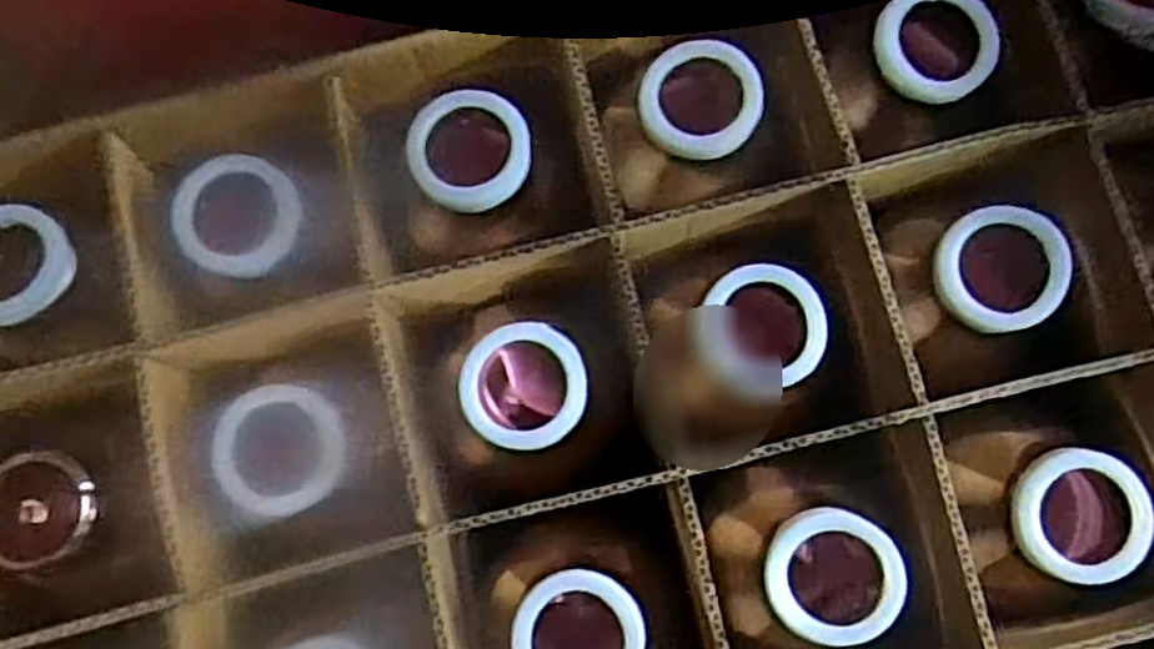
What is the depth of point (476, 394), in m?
0.402
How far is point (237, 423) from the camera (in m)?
0.403
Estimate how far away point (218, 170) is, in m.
0.414
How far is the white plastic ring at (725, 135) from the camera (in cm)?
42.6
